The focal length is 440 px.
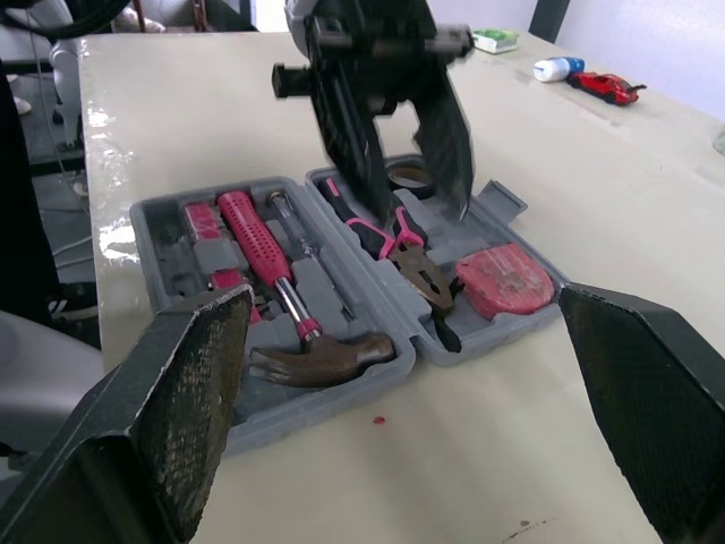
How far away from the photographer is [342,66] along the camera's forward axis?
189 millimetres

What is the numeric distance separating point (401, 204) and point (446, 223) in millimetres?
38

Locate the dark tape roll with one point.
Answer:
(410, 175)

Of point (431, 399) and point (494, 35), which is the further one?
point (494, 35)

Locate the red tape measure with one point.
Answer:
(504, 282)

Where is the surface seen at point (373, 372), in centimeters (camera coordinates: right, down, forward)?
(0.5, 5.1, 22.8)

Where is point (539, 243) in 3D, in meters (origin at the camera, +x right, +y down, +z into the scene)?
(0.138, -0.024, 0.344)

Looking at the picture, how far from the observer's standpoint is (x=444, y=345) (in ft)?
0.807

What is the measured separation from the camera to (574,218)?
1.235 ft

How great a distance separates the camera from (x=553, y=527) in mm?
191

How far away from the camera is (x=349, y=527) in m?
0.185

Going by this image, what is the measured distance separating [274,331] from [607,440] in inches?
7.40

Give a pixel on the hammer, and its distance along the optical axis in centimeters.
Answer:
(323, 357), 23.2 centimeters

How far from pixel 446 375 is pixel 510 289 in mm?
73

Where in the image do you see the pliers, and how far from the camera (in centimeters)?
(402, 243), 30.8 centimeters

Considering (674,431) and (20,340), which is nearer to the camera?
(674,431)

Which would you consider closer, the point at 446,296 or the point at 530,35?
the point at 446,296

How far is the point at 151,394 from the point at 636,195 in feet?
1.532

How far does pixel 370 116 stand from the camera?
18.7 centimetres

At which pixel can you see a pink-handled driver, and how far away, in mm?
(255, 232), 302 mm

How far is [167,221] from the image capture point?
31.9 centimetres

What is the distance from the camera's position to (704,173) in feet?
1.529
